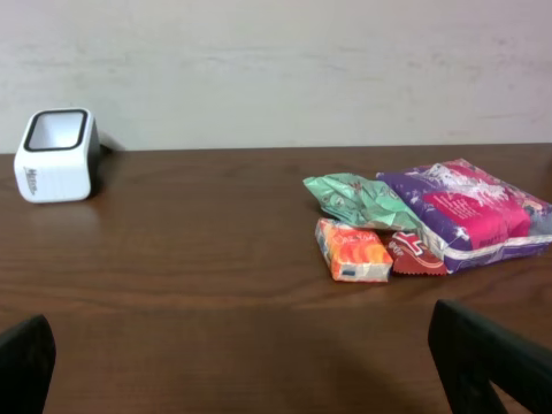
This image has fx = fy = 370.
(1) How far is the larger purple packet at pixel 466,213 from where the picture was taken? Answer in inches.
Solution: 13.4 inches
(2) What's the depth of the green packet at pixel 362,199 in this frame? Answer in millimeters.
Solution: 367 millimeters
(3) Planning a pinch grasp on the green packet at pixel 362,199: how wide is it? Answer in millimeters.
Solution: 50 millimeters
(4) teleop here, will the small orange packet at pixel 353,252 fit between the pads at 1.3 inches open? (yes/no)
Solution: No
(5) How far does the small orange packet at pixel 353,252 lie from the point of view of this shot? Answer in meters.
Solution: 0.340 meters
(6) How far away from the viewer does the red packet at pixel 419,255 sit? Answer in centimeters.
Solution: 34.0 centimeters
